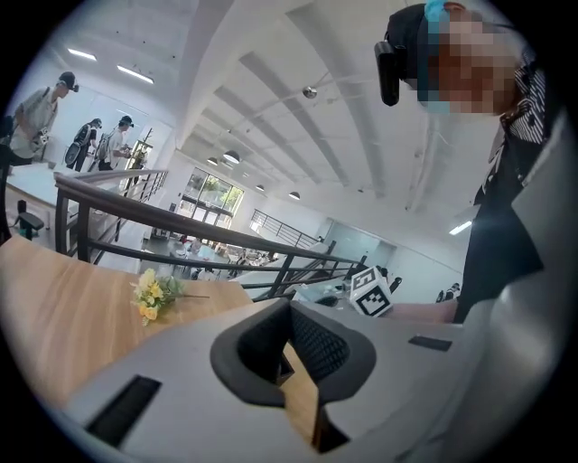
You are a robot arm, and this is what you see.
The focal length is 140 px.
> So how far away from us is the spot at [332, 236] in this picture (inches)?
223.1 in.
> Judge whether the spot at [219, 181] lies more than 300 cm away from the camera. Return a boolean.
True
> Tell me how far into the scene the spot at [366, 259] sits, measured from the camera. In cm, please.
470.3 cm.
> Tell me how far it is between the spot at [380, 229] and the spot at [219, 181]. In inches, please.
301.9 in.
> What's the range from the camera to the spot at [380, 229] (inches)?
176.5 in.
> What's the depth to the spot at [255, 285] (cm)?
108.7 cm.
